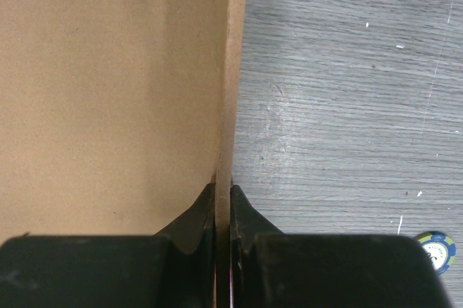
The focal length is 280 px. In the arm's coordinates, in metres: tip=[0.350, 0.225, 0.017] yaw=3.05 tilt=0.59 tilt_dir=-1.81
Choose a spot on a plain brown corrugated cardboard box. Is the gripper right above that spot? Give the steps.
Plain brown corrugated cardboard box: pixel (97, 89)
Going straight down, the gripper lands at: (221, 187)
Gap right in the picture ≈ -0.057 m
Gap up in the picture ≈ 0.053 m
Picture right, in the arm's axes = (cos(yaw), sin(yaw)) = (cos(3.05), sin(3.05)) = (-0.996, 0.091)
Picture up, in the arm's axes = (-sin(yaw), cos(yaw)) = (-0.091, -0.996)
Move = gap right * picture right + gap up * picture up = -0.057 * (-0.996, 0.091) + 0.053 * (-0.091, -0.996) = (0.052, -0.058) m
Target = tip + move = (0.350, 0.225) + (0.052, -0.058) = (0.402, 0.167) m
Length of the move = sqrt(0.052^2 + (-0.058)^2) = 0.078 m
Lined up (within 0.02 m)? 0.078 >= 0.02, so no
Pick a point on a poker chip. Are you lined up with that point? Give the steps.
Poker chip: pixel (438, 245)
Going straight down, the gripper lands at: (221, 187)
Gap right in the picture ≈ 0.146 m
Gap up in the picture ≈ -0.051 m
Picture right, in the arm's axes = (cos(yaw), sin(yaw)) = (cos(3.05), sin(3.05)) = (-0.996, 0.091)
Picture up, in the arm's axes = (-sin(yaw), cos(yaw)) = (-0.091, -0.996)
Move = gap right * picture right + gap up * picture up = 0.146 * (-0.996, 0.091) + (-0.051) * (-0.091, -0.996) = (-0.141, 0.064) m
Target = tip + move = (0.350, 0.225) + (-0.141, 0.064) = (0.209, 0.289) m
Length of the move = sqrt((-0.141)^2 + 0.064^2) = 0.155 m
Lined up (within 0.02 m)? 0.155 >= 0.02, so no
